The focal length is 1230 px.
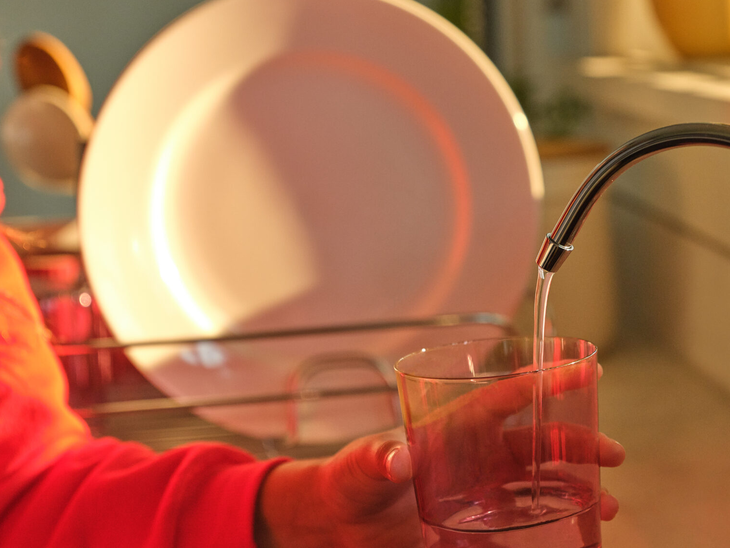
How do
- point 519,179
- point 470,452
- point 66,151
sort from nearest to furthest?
point 470,452
point 519,179
point 66,151

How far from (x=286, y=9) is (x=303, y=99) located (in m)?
0.07

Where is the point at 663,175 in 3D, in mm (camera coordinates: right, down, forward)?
(308, -101, 1252)

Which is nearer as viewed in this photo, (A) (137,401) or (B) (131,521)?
(B) (131,521)

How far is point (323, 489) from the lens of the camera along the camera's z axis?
642 mm

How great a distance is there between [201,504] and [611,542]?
0.84ft

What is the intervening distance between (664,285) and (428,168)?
1.35ft

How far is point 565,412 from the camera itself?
0.50 metres

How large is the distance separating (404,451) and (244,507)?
5.6 inches

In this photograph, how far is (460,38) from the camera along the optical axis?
3.15 feet

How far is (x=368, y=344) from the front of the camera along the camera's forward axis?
98cm

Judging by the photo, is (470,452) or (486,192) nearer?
(470,452)

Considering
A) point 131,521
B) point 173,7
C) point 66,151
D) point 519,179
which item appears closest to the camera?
point 131,521

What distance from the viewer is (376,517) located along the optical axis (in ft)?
2.10

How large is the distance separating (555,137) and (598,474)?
1.10 meters

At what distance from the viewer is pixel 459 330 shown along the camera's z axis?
972mm

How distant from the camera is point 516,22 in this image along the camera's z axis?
7.42 feet

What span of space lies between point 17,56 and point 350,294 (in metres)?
0.59

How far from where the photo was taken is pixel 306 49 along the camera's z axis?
38.1 inches

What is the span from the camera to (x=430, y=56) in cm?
96

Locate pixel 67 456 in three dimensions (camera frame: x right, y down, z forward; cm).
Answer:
(-18, 11, 78)

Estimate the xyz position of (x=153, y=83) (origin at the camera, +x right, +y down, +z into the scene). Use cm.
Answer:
(-16, -15, 96)

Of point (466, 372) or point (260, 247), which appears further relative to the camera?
point (260, 247)
